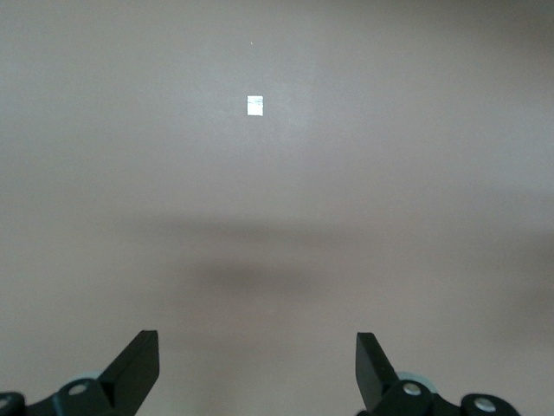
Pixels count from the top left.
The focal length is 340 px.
How far away does the spot at (495, 150) sit from the point where this was shot? Roughly is fine. Answer in a sentence.

The z-distance from the camera to the spot at (495, 150) is 564 mm.

At what distance from the camera does the spot at (448, 103) appear? Roughly is fine. Answer in a sentence.

In camera coordinates, the spot at (448, 103) has a depth of 547 mm.

how far is it the spot at (448, 103) to the spot at (535, 224)
Roughly is fine. Answer in a sentence.

As the crow flies, the spot at (448, 103) to the spot at (535, 224) is 269 mm.

Calculate the distance from the spot at (365, 205) to the spot at (85, 35). Roughly is fine. Answer in a sentence.

Between the spot at (365, 205) and the spot at (85, 35), the distance is 513 mm.

How far does the camera sit from the spot at (397, 241)? Roughly is fine. Answer in a sentence.

The spot at (397, 241) appears at a camera distance of 582 mm.

How far into the scene is the spot at (365, 205), counting from the camera? Roughly is fine. Answer in a sentence.

The picture puts the spot at (365, 205) at a depth of 569 mm.

Depth estimate for the spot at (535, 224), please. Roughly is fine. Answer in a sentence.

In camera coordinates, the spot at (535, 224) has a depth of 589 mm.

